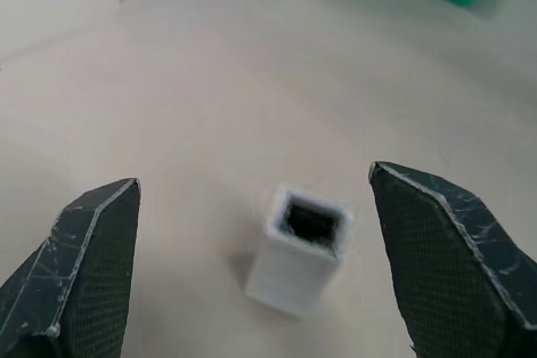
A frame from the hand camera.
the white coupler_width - 1.9 cm.
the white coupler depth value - 10.7 cm.
